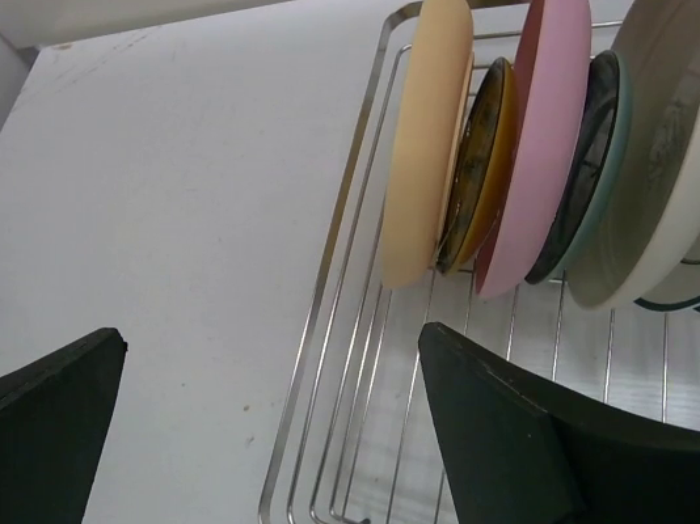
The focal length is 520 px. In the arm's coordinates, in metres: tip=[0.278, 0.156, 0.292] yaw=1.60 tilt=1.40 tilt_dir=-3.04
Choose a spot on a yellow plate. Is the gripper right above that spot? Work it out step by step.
Yellow plate: pixel (435, 88)
Where the gripper would land: (429, 465)
Offset right in the image ≈ 0.057 m
Offset up in the image ≈ 0.149 m
Image right, in the arm's axes = (cos(yaw), sin(yaw)) = (cos(1.60), sin(1.60)) = (-0.029, 1.000)
Image up, in the arm's axes = (-sin(yaw), cos(yaw)) = (-1.000, -0.029)
Move = offset right * image right + offset up * image up = 0.057 * (-0.029, 1.000) + 0.149 * (-1.000, -0.029) = (-0.151, 0.053) m
Target = tip + move = (0.278, 0.156) + (-0.151, 0.053) = (0.127, 0.209) m
Length of the move = sqrt((-0.151)^2 + 0.053^2) = 0.160 m
Lined up (within 0.02 m)? 0.160 >= 0.02, so no
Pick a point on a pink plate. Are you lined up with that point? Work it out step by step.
Pink plate: pixel (555, 45)
Where the gripper would land: (429, 465)
Offset right in the image ≈ 0.113 m
Offset up in the image ≈ 0.149 m
Image right, in the arm's axes = (cos(yaw), sin(yaw)) = (cos(1.60), sin(1.60)) = (-0.029, 1.000)
Image up, in the arm's axes = (-sin(yaw), cos(yaw)) = (-1.000, -0.029)
Move = offset right * image right + offset up * image up = 0.113 * (-0.029, 1.000) + 0.149 * (-1.000, -0.029) = (-0.152, 0.109) m
Target = tip + move = (0.278, 0.156) + (-0.152, 0.109) = (0.126, 0.265) m
Length of the move = sqrt((-0.152)^2 + 0.109^2) = 0.187 m
Lined up (within 0.02 m)? 0.187 >= 0.02, so no
